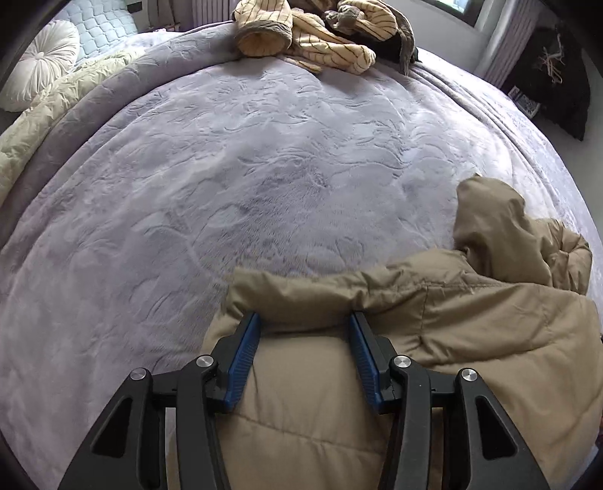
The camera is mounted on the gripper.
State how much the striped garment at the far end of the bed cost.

Can't tell from the photo.

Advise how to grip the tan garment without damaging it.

Pinch the fabric gently and lift slowly.

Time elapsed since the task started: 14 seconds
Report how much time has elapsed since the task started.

14 seconds have elapsed since the task started.

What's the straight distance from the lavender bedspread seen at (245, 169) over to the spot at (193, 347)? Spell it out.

fourteen centimetres

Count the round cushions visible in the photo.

One round cushion.

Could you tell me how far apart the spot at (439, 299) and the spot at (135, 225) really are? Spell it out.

twenty-two centimetres

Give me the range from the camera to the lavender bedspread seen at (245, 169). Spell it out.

eighteen centimetres

